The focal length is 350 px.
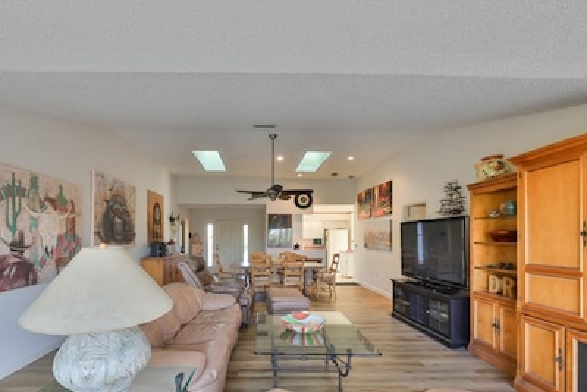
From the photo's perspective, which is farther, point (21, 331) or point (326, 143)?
point (326, 143)

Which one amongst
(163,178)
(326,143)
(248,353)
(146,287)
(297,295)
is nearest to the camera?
(146,287)

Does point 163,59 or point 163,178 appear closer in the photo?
point 163,59

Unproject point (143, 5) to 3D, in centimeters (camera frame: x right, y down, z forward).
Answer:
(-76, -93, 177)

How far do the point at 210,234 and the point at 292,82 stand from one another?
9263 millimetres

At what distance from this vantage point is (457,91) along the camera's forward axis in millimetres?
3304

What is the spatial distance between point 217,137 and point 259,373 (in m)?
3.40

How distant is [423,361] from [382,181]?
181 inches

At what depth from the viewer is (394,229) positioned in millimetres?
6968

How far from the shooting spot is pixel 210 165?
735 cm

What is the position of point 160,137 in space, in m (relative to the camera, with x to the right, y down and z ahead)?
(-2.10, -0.88, 5.32)

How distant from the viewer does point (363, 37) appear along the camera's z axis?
2.17m

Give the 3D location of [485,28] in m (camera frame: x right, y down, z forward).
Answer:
(1.04, -0.90, 2.13)

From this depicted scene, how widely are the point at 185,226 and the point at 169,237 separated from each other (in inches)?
71.6

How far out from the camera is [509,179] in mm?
3534

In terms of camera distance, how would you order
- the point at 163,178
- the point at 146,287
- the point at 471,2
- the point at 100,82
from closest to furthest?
the point at 146,287 < the point at 471,2 < the point at 100,82 < the point at 163,178

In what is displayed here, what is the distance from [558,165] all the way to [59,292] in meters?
3.28

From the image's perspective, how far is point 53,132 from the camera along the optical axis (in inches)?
146

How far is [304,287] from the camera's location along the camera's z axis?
7.53 m

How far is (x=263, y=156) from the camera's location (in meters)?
6.54

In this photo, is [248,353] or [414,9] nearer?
[414,9]

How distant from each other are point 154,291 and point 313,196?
808cm

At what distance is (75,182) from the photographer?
4.06 m
